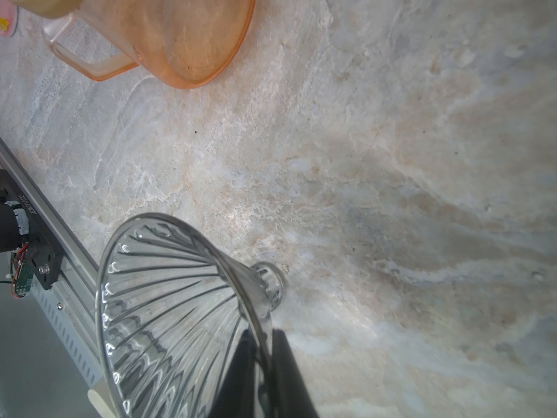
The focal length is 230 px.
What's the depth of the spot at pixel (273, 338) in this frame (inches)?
3.5in.
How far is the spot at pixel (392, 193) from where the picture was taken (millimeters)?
131mm.
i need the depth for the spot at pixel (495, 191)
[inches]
4.5in.
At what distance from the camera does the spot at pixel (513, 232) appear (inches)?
4.5in.
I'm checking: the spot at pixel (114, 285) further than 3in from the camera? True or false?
True.
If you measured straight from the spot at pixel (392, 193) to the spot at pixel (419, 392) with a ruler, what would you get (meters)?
0.104m.
